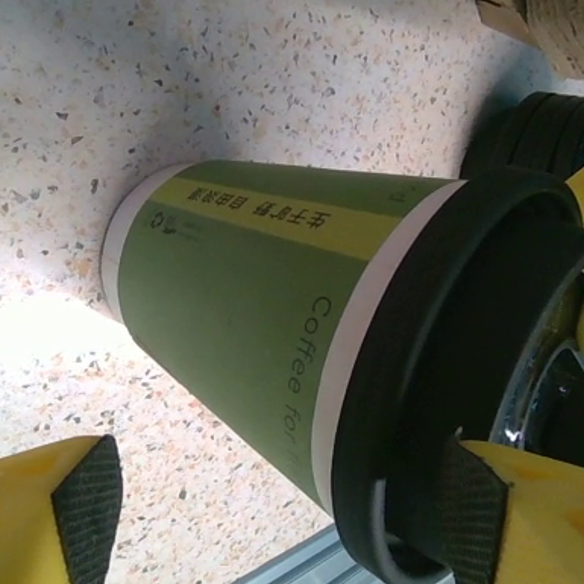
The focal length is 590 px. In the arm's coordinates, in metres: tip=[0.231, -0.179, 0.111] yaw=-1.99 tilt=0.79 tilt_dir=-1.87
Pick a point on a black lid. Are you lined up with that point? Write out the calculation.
Black lid: pixel (455, 342)
Going straight down, the gripper lands at: (20, 275)
Gap right in the picture ≈ 0.028 m
Gap up in the picture ≈ 0.017 m (as if seen from straight overhead; perspective puts the point's pixel below the landing spot)
Picture right, in the arm's axes = (cos(yaw), sin(yaw)) = (cos(-1.99), sin(-1.99)) = (-0.407, -0.913)
Picture up, in the arm's axes = (-sin(yaw), cos(yaw)) = (0.913, -0.407)
Move = gap right · picture right + gap up · picture up = 0.028 · (-0.407, -0.913) + 0.017 · (0.913, -0.407) = (0.004, -0.032) m
New position = tip + move = (0.231, -0.179) + (0.004, -0.032) = (0.235, -0.211) m
Length of the move = √(0.004² + (-0.032)²) = 0.032 m
Lined up (within 0.02 m)? 0.032 ≥ 0.02, so no
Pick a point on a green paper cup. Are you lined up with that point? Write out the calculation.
Green paper cup: pixel (243, 296)
Going straight down, the gripper lands at: (20, 275)
Gap right in the picture ≈ 0.018 m
Gap up in the picture ≈ 0.013 m (as if seen from straight overhead; perspective puts the point's pixel below the landing spot)
Picture right, in the arm's axes = (cos(yaw), sin(yaw)) = (cos(-1.99), sin(-1.99)) = (-0.407, -0.913)
Picture up, in the arm's axes = (-sin(yaw), cos(yaw)) = (0.913, -0.407)
Move = gap right · picture right + gap up · picture up = 0.018 · (-0.407, -0.913) + 0.013 · (0.913, -0.407) = (0.005, -0.022) m
New position = tip + move = (0.231, -0.179) + (0.005, -0.022) = (0.236, -0.201) m
Length of the move = √(0.005² + (-0.022)²) = 0.023 m
Lined up (within 0.02 m)? 0.023 ≥ 0.02, so no
